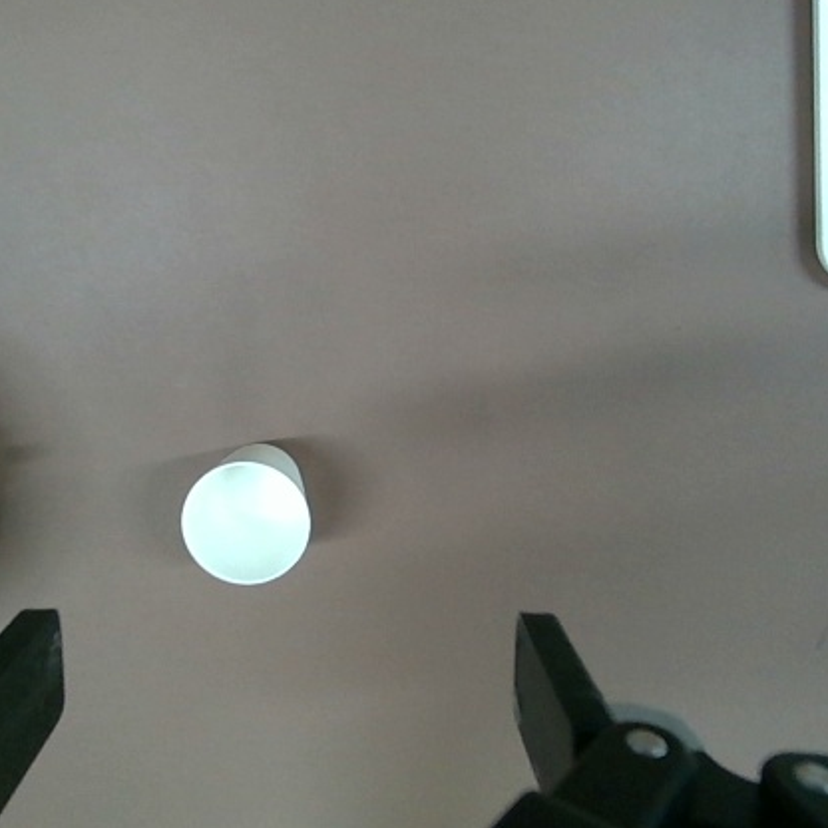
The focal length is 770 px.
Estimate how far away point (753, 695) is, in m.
0.566
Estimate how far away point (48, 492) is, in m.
0.547
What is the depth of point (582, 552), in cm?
55.0
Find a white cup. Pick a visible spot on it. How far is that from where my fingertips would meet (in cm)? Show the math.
Where the fingertips would meet: at (288, 654), depth ≈ 16.4 cm
White cup: at (243, 518), depth ≈ 47.1 cm
Ahead = object depth − fingertip depth = 47.1 − 16.4 = 30.7 cm
Right of the fingertips ≈ -4.6 cm
Down from the fingertips ≈ 3.3 cm
Straight-line distance = √(ahead² + right² + down²) = √(30.7² + (-4.6)² + 3.3²) = 31.2 cm
